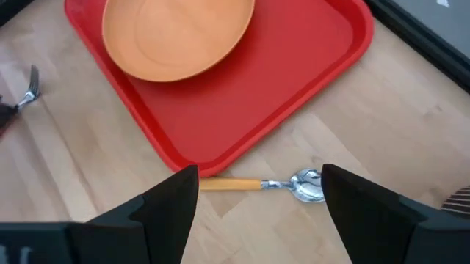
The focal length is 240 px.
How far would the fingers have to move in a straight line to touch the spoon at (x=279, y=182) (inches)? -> 8.5 in
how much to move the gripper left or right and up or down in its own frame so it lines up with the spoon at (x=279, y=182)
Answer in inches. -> 1.9 in right, 4.6 in down
